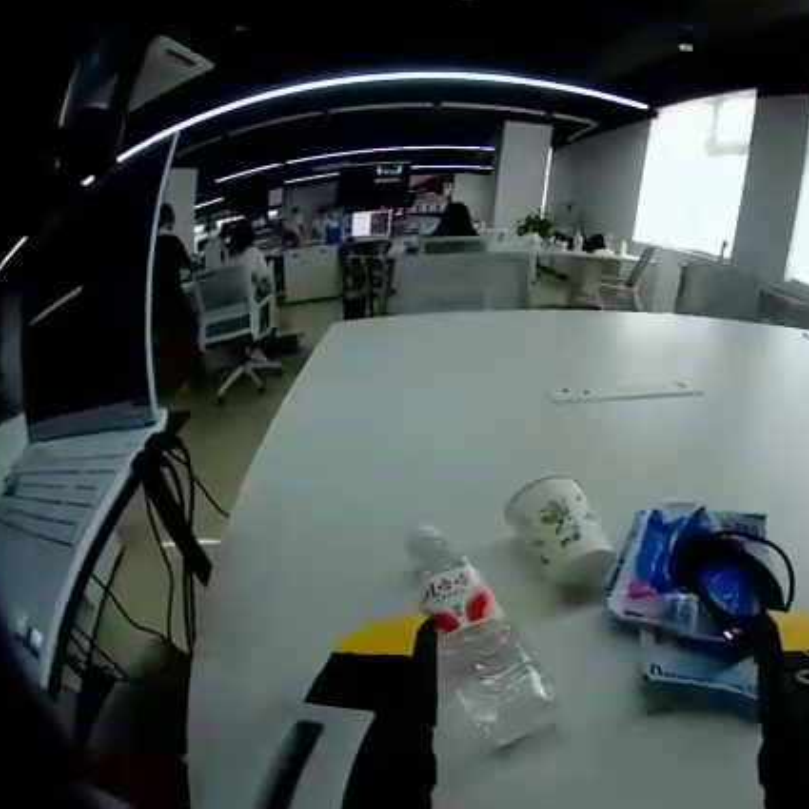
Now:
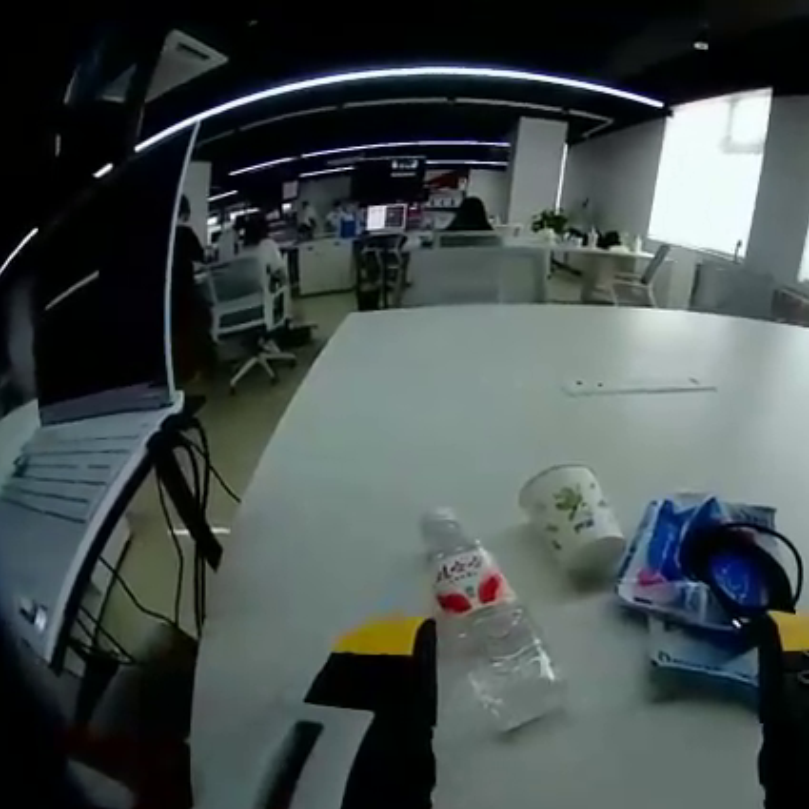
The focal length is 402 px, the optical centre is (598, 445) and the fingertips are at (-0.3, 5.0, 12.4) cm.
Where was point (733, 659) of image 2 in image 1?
[726, 670]
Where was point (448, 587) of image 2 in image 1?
[435, 605]
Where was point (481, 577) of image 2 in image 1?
[469, 594]
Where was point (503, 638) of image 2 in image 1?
[492, 656]
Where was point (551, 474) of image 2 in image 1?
[536, 488]
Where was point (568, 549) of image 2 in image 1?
[555, 563]
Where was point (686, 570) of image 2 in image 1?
[676, 581]
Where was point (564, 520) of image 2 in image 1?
[550, 535]
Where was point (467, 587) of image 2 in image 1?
[454, 605]
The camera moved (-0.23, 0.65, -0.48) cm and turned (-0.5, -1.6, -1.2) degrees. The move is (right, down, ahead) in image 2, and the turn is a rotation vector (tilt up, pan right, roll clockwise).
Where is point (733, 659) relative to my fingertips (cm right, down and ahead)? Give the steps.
In image 1: (726, 670)
Lens distortion: too large to triangulate
Estimated depth ≈ 25.5 cm
Right of the camera ≈ 10.0 cm
Down from the camera ≈ 15.8 cm
Offset = (right, down, depth) − fingertips = (10.0, 15.8, 25.5) − (-0.3, 5.0, 12.4) = (10.3, 10.8, 13.1) cm
Between the fingers? no
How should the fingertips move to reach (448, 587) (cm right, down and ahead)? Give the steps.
In image 1: (435, 605)
Lens distortion: too large to triangulate
Estimated depth ≈ 23.0 cm
Right of the camera ≈ -9.5 cm
Down from the camera ≈ 8.9 cm
Offset = (right, down, depth) − fingertips = (-9.5, 8.9, 23.0) − (-0.3, 5.0, 12.4) = (-9.2, 3.9, 10.6) cm
Between the fingers? no
